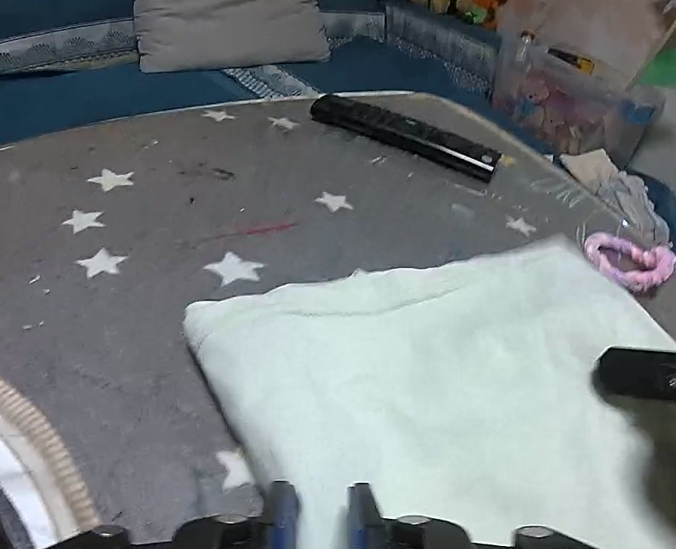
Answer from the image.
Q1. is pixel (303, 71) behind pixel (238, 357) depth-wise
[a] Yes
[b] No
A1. a

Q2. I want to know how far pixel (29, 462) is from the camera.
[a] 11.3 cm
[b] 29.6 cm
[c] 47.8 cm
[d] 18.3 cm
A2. d

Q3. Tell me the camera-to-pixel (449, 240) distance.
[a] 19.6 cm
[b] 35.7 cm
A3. b

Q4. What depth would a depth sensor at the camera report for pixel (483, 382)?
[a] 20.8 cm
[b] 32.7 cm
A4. a

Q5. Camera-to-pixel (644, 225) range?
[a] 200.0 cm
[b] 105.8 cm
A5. b

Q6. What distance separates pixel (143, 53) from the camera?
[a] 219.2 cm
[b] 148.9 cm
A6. b

